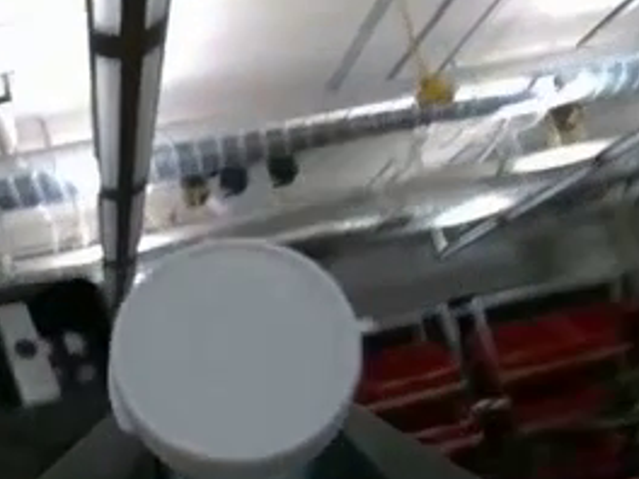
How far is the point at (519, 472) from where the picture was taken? roughly 135.2 in
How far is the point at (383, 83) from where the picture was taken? roughly 170.8 in
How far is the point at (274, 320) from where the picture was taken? roughly 3.3 in
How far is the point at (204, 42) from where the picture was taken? roughly 138.2 in
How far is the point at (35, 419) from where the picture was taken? roughly 6.8 in
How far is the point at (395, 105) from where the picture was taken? roughly 170.1 in
